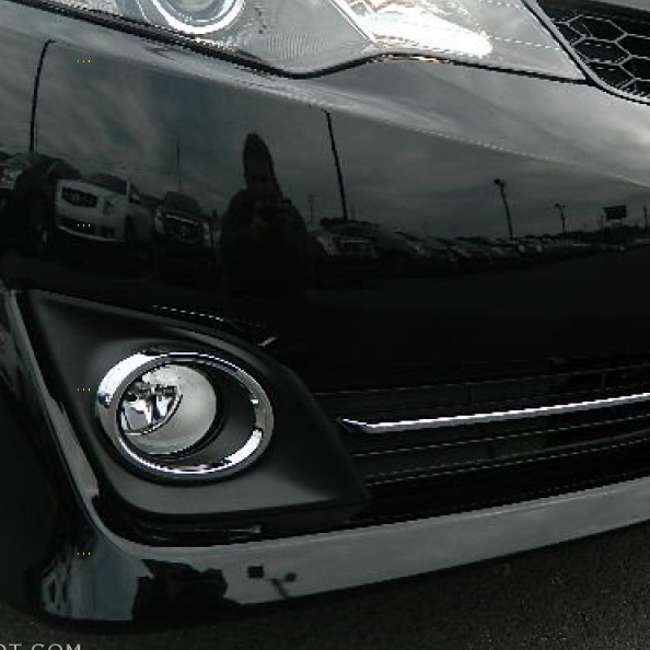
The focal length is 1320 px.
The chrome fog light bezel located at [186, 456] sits 1.073m from the camera.
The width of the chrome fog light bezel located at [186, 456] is 0.144m.
